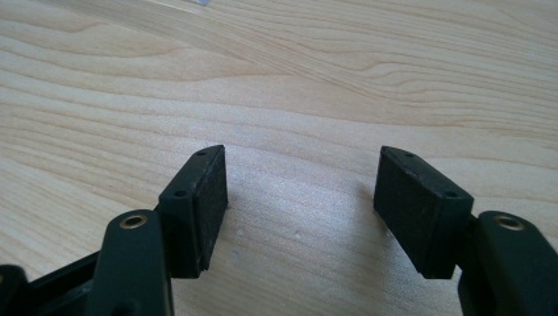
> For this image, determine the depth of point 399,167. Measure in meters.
0.078 m
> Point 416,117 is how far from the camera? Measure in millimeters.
126 mm
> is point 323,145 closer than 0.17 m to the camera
Yes
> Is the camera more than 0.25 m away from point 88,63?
No
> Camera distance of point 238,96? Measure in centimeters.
13.1 cm
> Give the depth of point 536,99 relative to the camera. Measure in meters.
0.132 m
